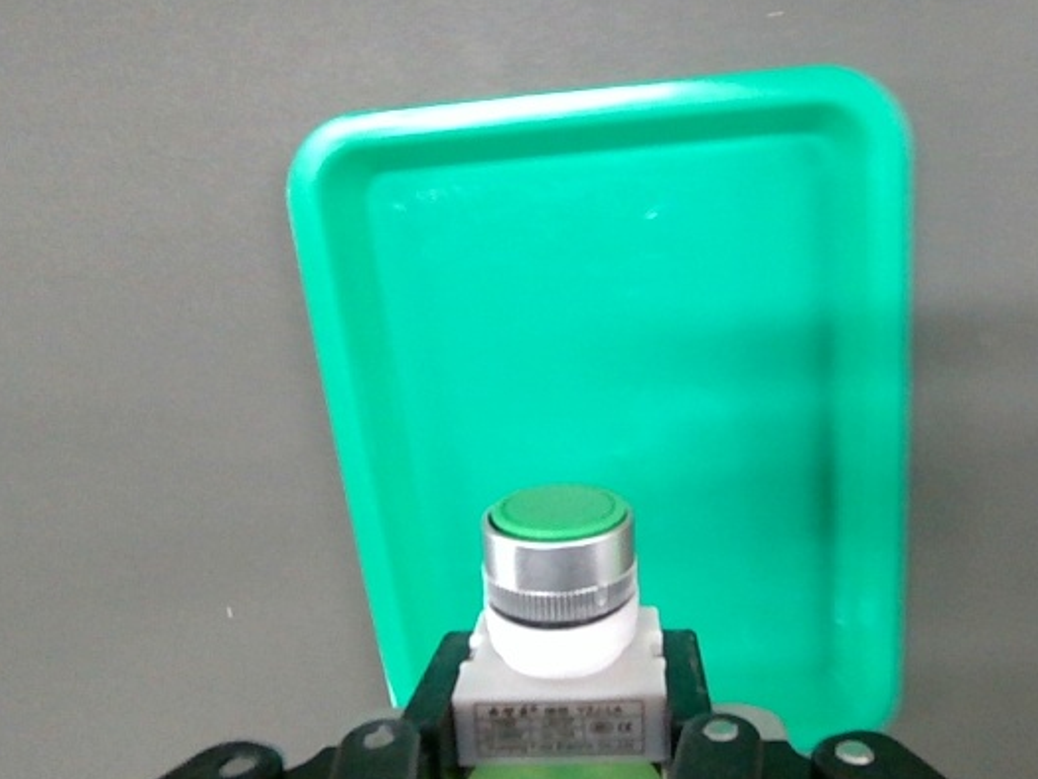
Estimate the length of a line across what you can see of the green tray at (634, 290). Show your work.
Real size ≈ 26.3 cm
Opposite edges: (330, 405), (906, 405)
Size in the image = 906 - 330 = 576 px
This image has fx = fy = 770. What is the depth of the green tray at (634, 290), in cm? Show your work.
Depth = focal length × real size / size in the image = 770 × 26.3 / 576 = 35.2 cm
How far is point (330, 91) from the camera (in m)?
0.341
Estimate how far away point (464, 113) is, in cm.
32.1
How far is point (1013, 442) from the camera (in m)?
0.370
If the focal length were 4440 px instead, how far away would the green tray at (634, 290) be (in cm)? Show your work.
Depth = focal length × real size / size in the image = 4440 × 26.3 / 576 = 202.7 cm
